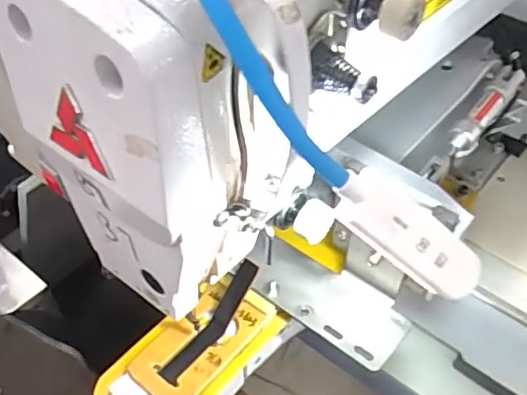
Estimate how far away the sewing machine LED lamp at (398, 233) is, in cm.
23.7
